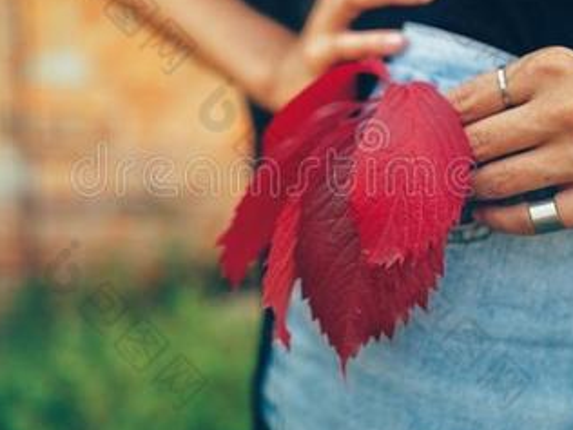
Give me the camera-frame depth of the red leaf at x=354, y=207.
Approximately 55.8 centimeters.
